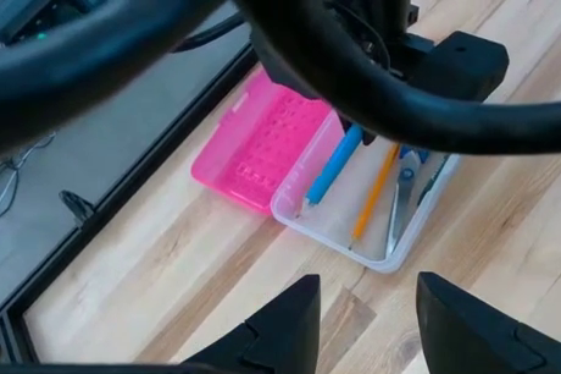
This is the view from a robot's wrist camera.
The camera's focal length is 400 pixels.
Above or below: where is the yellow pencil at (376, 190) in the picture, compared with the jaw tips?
above
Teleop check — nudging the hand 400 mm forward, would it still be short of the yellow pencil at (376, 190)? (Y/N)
N
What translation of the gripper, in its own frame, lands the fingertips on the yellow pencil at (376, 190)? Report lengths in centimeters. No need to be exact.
3 right; 4 down; 25 forward
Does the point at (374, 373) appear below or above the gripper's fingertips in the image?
below
